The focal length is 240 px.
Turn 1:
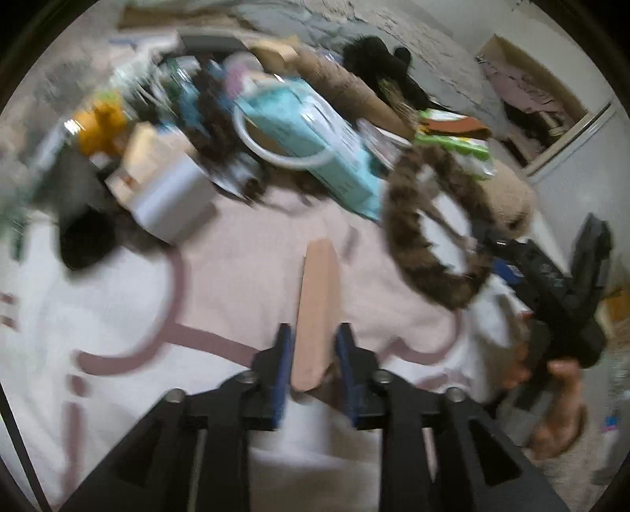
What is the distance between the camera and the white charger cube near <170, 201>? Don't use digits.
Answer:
Four inches
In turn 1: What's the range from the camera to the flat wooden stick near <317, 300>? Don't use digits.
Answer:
Five inches
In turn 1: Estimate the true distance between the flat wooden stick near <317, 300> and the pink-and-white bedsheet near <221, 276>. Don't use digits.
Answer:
Two inches
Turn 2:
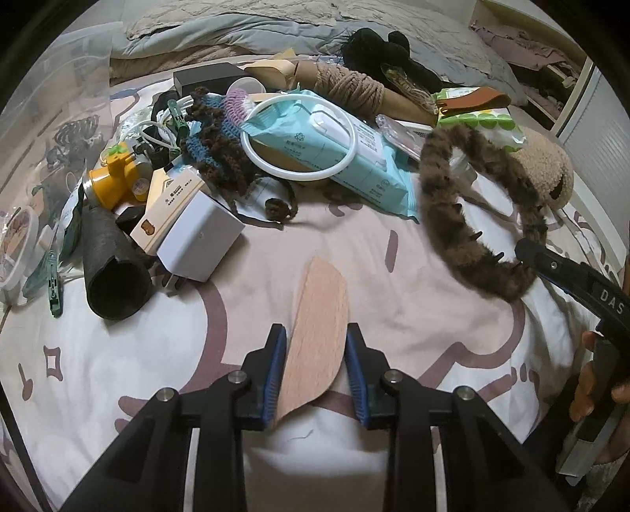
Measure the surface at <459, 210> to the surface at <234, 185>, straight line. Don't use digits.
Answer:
Six inches
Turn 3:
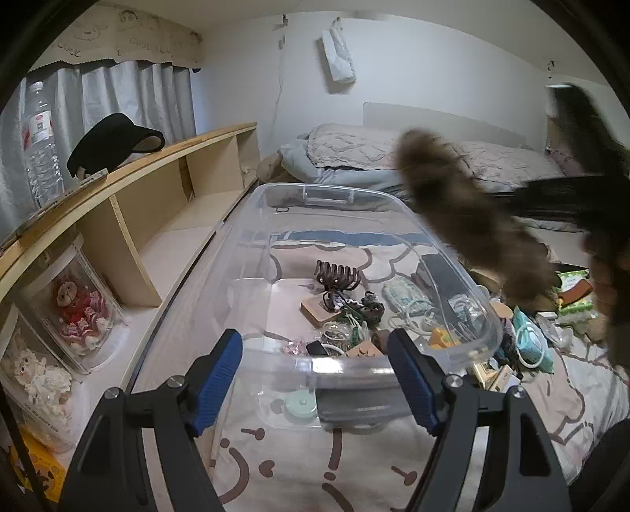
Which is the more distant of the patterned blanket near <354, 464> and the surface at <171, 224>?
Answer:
The surface at <171, 224>
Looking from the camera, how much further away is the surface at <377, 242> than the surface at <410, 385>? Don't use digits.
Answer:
Twenty-one inches
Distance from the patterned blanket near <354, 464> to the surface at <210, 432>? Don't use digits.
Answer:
Seven inches
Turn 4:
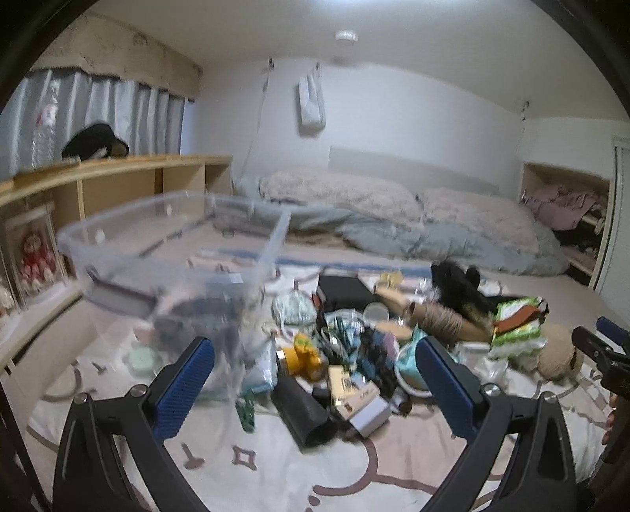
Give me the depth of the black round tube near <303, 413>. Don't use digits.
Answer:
Nine inches
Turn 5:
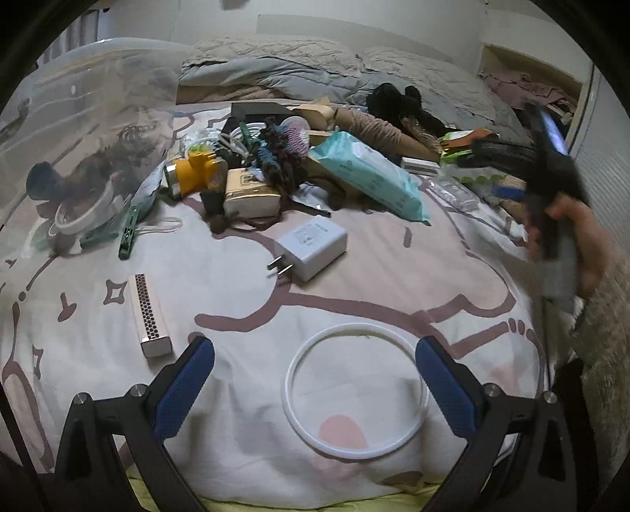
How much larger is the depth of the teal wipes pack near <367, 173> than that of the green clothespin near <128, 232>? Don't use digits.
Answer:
Two inches
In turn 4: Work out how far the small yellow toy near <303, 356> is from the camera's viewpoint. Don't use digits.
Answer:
Thirteen inches
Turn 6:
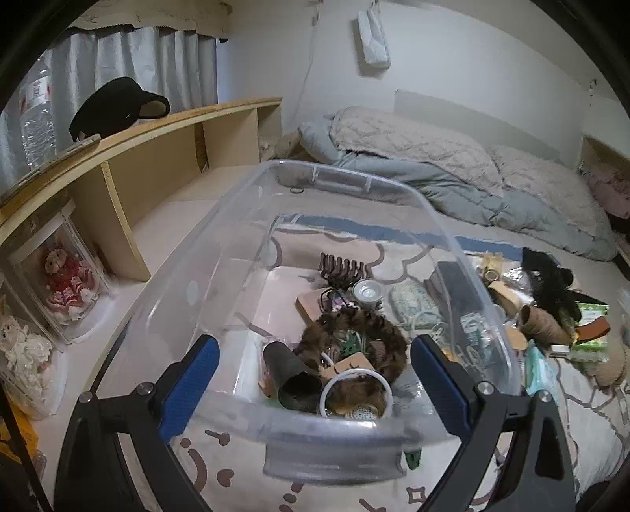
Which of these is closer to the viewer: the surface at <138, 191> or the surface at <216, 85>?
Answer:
The surface at <138, 191>
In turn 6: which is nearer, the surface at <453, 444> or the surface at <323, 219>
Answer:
The surface at <453, 444>
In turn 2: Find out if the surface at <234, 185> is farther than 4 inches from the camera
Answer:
Yes
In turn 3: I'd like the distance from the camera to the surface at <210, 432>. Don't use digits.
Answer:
Nine inches
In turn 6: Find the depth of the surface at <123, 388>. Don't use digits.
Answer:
Ten inches
